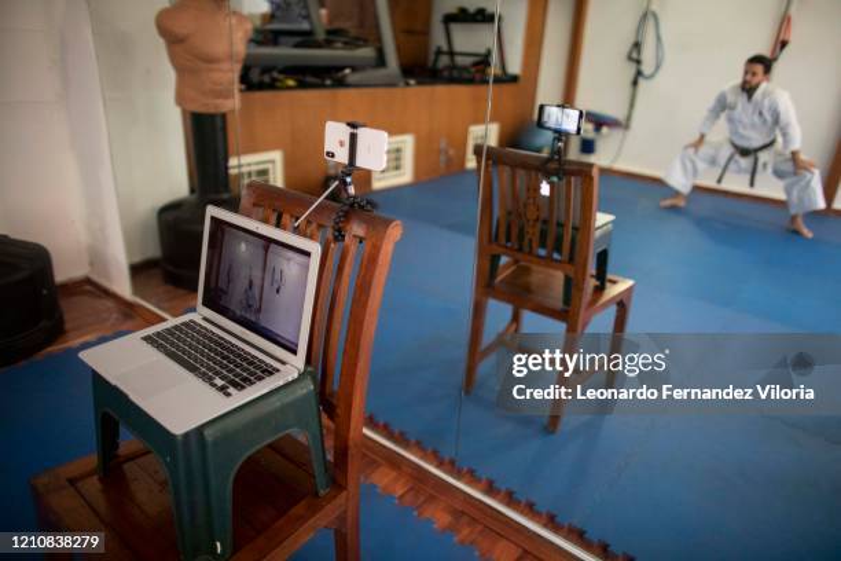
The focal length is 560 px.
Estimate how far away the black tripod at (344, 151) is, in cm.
110.6
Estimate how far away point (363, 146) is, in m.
1.11
